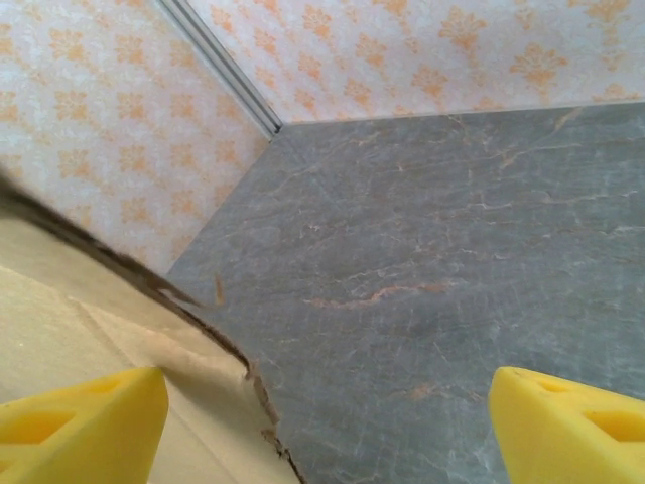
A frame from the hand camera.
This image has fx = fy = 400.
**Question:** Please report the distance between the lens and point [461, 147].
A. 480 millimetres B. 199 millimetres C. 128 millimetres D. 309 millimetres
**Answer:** A. 480 millimetres

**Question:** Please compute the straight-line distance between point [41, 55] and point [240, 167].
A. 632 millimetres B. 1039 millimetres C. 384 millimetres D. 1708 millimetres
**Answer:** C. 384 millimetres

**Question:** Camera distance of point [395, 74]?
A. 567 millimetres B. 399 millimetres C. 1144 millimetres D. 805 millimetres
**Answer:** A. 567 millimetres

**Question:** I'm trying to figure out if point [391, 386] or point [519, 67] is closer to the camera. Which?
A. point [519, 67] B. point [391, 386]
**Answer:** B. point [391, 386]

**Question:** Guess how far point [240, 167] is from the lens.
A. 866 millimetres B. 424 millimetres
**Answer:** A. 866 millimetres

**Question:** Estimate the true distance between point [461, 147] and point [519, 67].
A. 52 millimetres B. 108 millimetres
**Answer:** B. 108 millimetres

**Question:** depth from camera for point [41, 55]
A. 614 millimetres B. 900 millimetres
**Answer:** A. 614 millimetres

